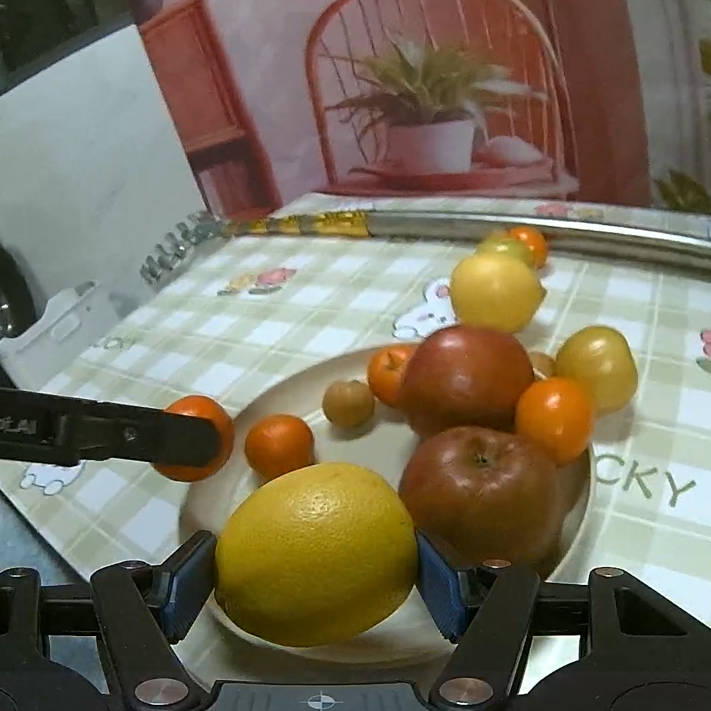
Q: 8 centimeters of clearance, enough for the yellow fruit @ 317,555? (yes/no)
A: yes
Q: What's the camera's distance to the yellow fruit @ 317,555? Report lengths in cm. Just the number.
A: 11.6
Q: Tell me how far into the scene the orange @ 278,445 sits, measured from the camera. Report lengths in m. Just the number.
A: 0.268
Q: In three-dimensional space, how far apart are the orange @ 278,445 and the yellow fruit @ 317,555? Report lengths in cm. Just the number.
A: 15.4
